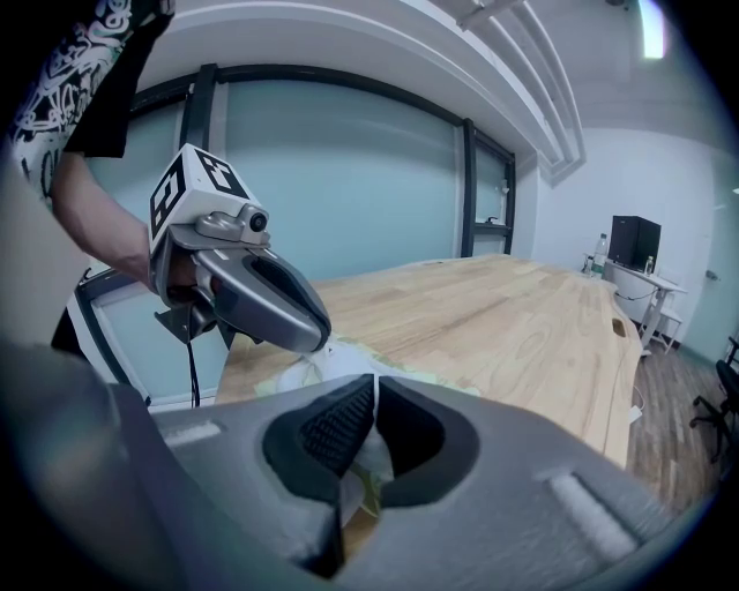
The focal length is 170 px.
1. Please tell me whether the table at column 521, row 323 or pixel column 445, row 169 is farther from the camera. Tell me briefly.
Probably pixel column 445, row 169.
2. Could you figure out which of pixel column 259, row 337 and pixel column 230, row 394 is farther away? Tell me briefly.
Pixel column 230, row 394 is the more distant one.
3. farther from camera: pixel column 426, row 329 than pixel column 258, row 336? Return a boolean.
true
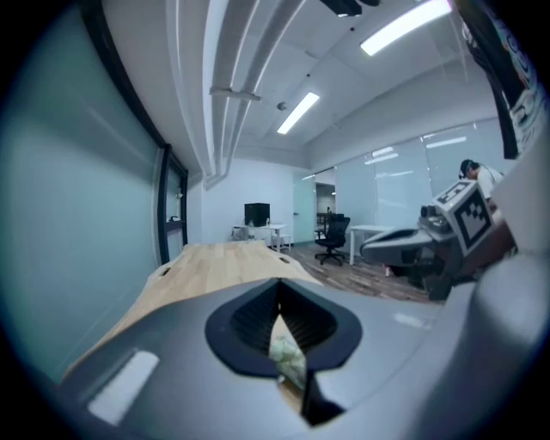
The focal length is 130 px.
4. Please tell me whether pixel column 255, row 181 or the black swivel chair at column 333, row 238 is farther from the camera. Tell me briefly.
Probably pixel column 255, row 181.
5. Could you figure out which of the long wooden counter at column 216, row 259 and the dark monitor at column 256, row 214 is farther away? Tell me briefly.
The dark monitor is the more distant one.
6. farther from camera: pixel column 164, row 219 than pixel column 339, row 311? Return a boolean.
true
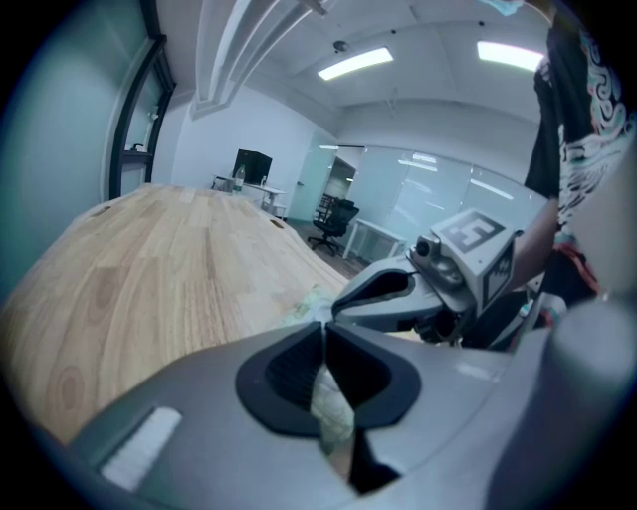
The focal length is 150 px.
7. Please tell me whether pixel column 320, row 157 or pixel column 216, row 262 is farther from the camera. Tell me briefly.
Probably pixel column 320, row 157.
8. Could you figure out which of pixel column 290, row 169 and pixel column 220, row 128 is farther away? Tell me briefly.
Pixel column 290, row 169 is the more distant one.
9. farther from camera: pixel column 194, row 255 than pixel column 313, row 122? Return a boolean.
false
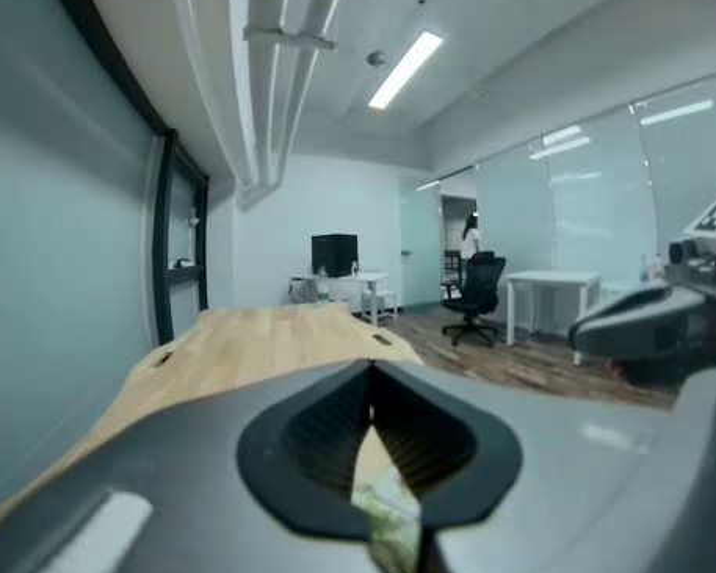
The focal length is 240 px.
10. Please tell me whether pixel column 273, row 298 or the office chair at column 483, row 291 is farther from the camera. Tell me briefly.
Probably pixel column 273, row 298.
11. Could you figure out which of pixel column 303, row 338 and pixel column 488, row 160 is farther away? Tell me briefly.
Pixel column 488, row 160 is the more distant one.
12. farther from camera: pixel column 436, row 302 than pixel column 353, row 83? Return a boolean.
true
